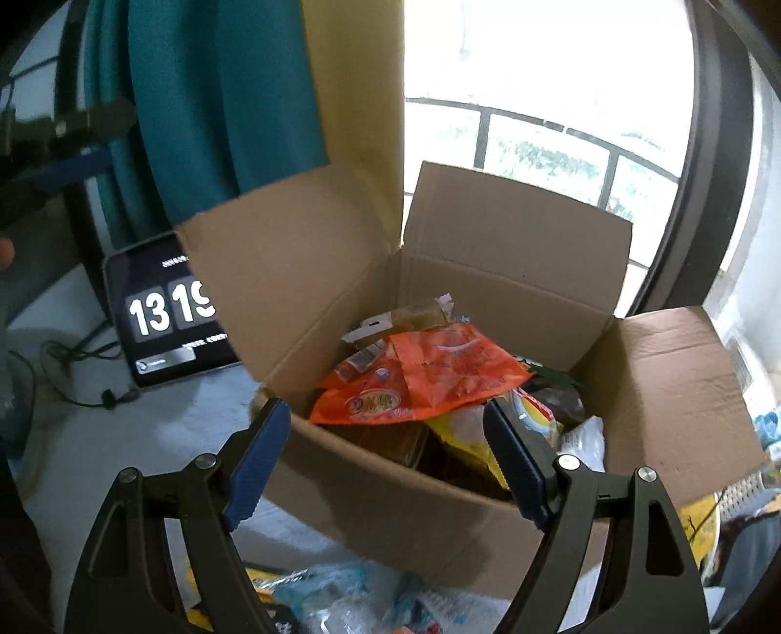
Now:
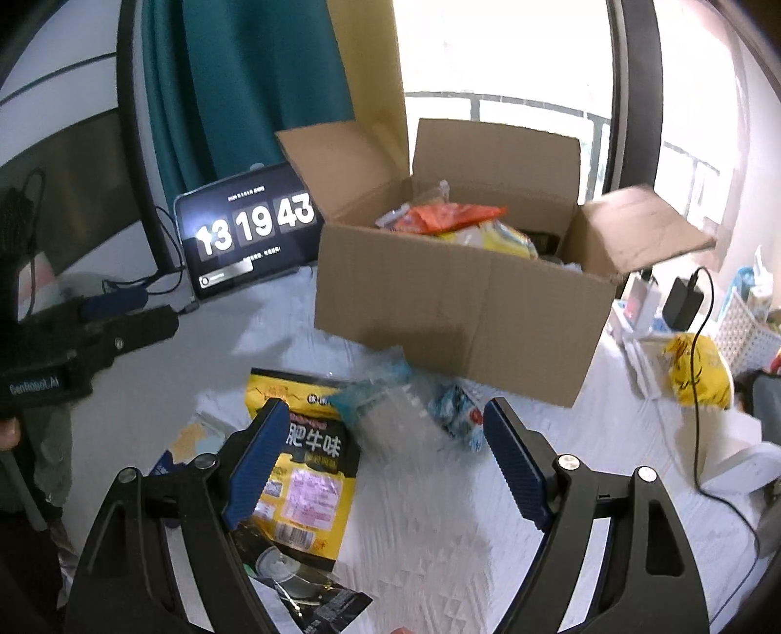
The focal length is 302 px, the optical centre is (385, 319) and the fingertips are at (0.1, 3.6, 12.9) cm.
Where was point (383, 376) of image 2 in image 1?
[335, 577]
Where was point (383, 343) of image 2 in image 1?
[340, 536]
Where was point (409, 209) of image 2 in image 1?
[390, 335]
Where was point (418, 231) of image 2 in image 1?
[396, 404]
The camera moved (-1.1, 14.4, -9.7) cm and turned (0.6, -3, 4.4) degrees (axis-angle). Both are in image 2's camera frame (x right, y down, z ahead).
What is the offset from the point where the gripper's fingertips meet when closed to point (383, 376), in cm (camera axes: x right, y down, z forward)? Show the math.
Match in image 1: (335, 577)
Lens distortion: too large to triangulate
Estimated depth ≈ 24.7 cm
Right of the camera = (x - centre x) * depth / focal length = (383 - 385) * 24.7 / 302 = -0.2 cm
Down from the camera = (y - centre y) * depth / focal length = (376 - 319) * 24.7 / 302 = 4.7 cm
Offset = (right, down, depth) - fingertips = (-0.2, 4.7, 24.7) - (0.1, 3.6, 12.9) = (-0.3, 1.1, 11.8) cm
Would closing now pinch that exact spot? no
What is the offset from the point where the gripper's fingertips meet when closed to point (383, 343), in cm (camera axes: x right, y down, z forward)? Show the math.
Match in image 1: (340, 536)
Lens distortion: too large to triangulate
Estimated depth ≈ 27.8 cm
Right of the camera = (x - centre x) * depth / focal length = (383 - 385) * 27.8 / 302 = -0.2 cm
Down from the camera = (y - centre y) * depth / focal length = (343 - 319) * 27.8 / 302 = 2.2 cm
Offset = (right, down, depth) - fingertips = (-0.2, 2.2, 27.8) - (0.1, 3.6, 12.9) = (-0.3, -1.4, 14.9) cm
Would closing now pinch that exact spot? no
